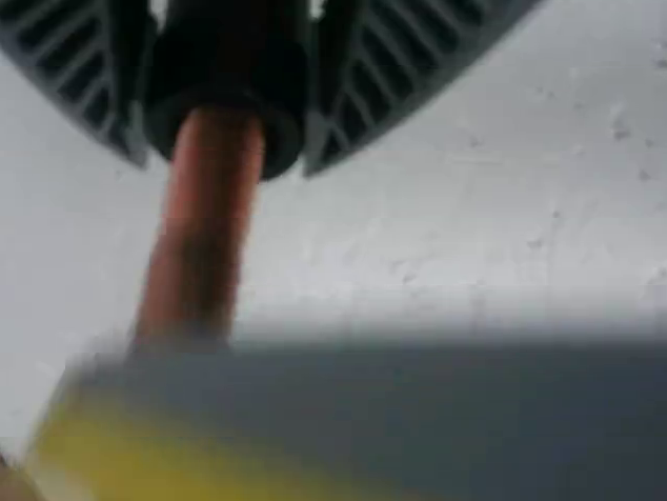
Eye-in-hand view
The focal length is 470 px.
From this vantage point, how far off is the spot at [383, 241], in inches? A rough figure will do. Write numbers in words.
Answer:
Ten inches
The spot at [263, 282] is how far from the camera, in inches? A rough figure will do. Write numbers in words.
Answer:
Ten inches
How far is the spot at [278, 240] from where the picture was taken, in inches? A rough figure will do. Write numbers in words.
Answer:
Ten inches
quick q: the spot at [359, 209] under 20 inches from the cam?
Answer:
Yes
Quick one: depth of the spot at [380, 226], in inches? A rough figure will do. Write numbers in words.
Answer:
Ten inches
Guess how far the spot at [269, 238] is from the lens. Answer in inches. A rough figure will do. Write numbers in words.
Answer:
Ten inches
